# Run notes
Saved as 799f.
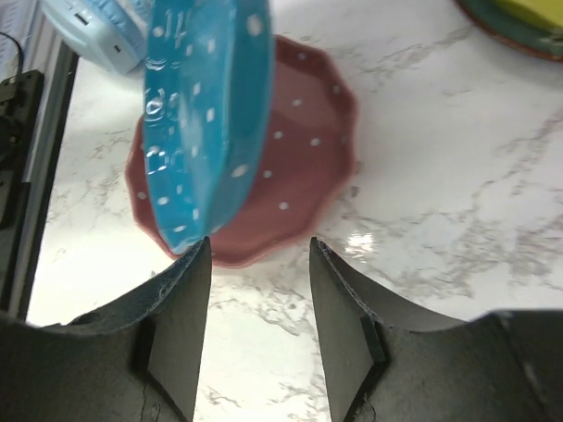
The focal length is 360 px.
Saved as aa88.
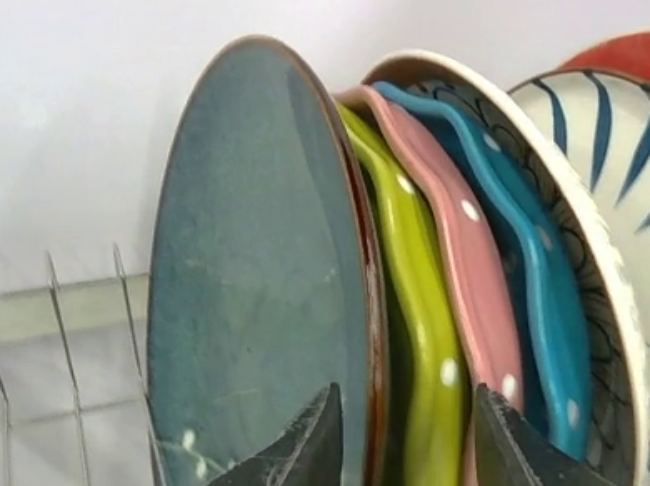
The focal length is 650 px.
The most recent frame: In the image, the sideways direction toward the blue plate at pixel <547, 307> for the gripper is right.
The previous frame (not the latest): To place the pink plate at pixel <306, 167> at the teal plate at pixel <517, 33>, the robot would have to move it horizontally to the right in the image.
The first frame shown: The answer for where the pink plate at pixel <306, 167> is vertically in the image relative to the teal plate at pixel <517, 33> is down.
